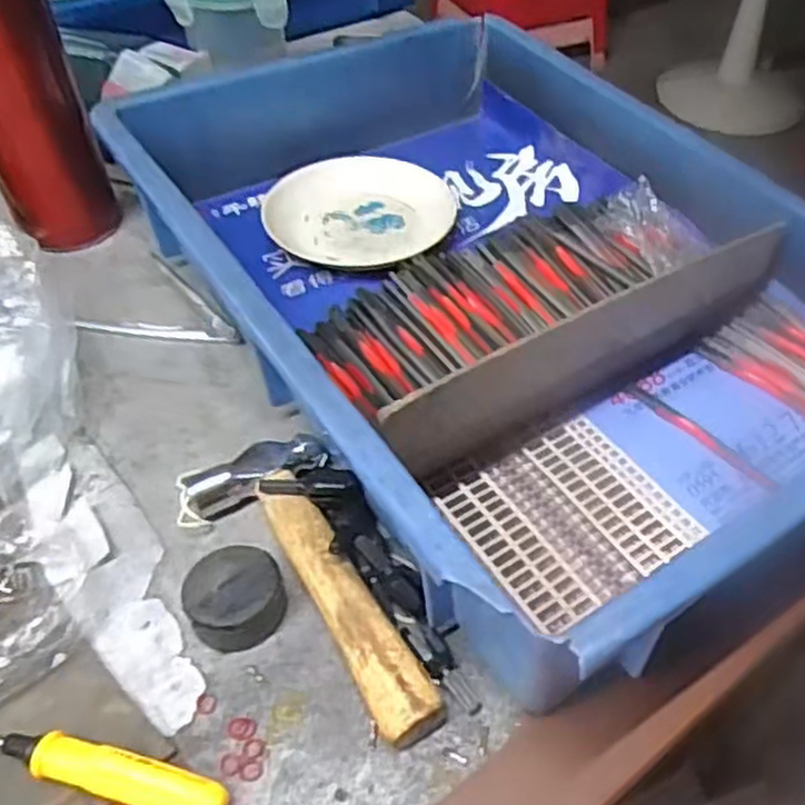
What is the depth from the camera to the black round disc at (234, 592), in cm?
33.7
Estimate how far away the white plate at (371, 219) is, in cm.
54.2
